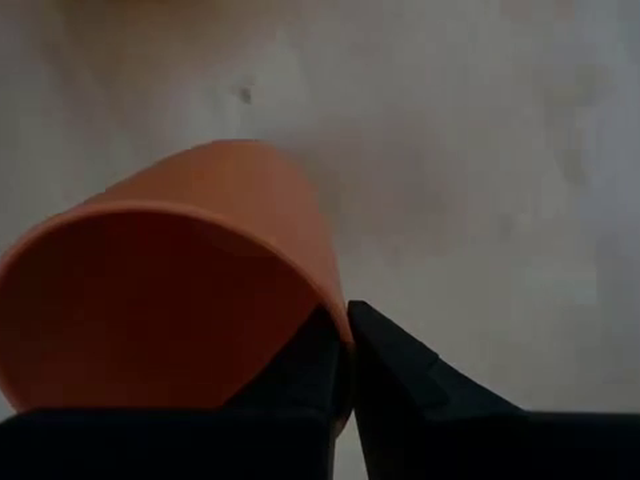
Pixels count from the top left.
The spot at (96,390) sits 0.107 meters from the camera.
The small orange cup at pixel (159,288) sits 0.144 meters from the camera.
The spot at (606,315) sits 0.210 meters from the camera.
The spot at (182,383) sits 0.123 meters from the camera.
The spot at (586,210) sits 0.201 meters from the camera.
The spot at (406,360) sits 0.072 meters from the camera.
